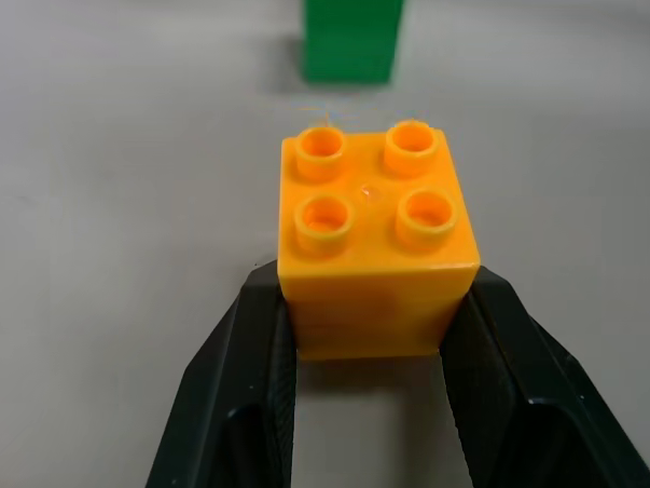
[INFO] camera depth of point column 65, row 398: 9 centimetres
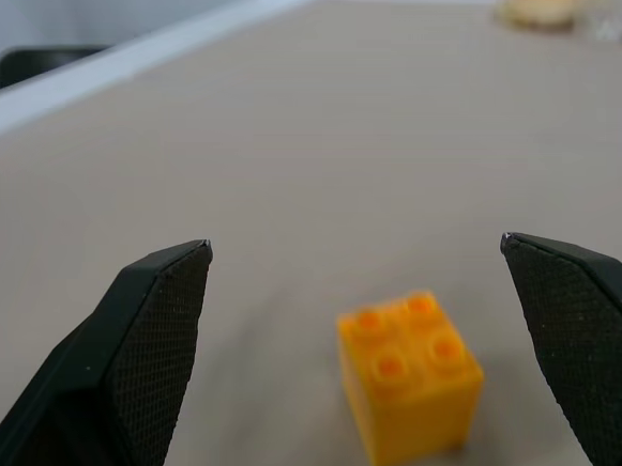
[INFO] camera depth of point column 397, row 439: 11 centimetres
